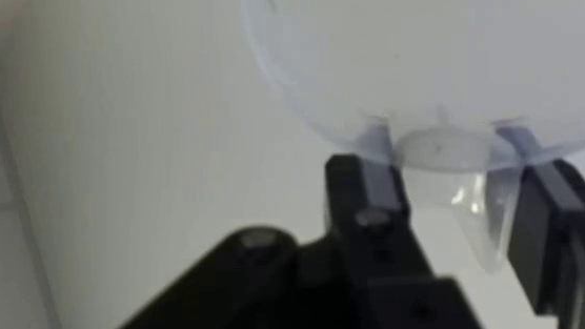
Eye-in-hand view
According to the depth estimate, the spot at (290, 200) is 673mm from the camera.
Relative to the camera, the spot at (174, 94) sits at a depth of 820mm.
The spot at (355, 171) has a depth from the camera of 149mm.
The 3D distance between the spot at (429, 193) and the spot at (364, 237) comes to 38mm.
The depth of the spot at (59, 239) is 1105mm.
